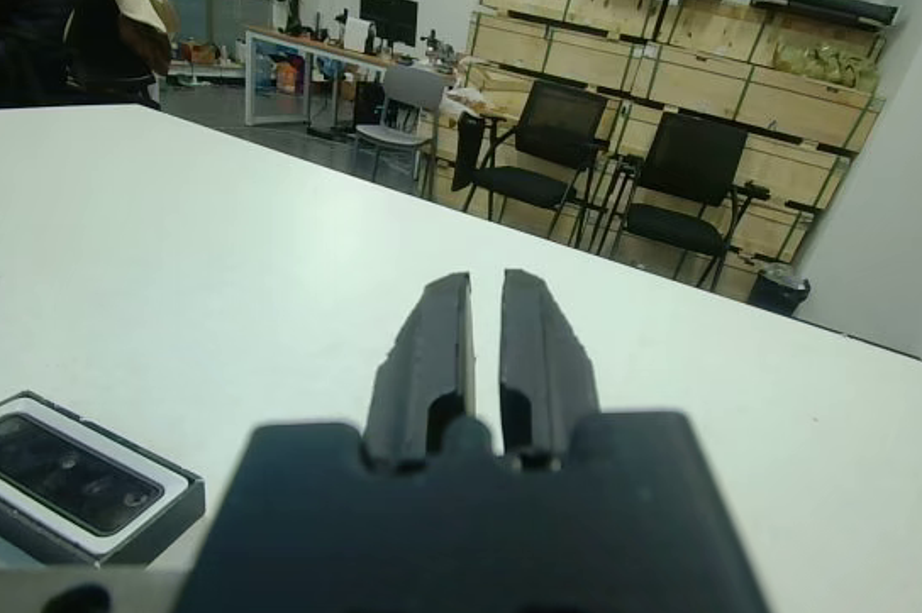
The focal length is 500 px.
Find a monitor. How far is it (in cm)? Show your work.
Location: (392, 14)
Edge pixels: (361, 11), (416, 25)
Span in the image = sqrt((416 - 361)**2 + (25 - 11)**2) = 57 px
Real span ~ 44.4 cm
Depth = focal length * real span / span in the image = 500 * 44.4 / 57 = 389.5 cm
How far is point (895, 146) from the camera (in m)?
2.099
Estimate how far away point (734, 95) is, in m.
2.382
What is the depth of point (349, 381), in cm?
33.1
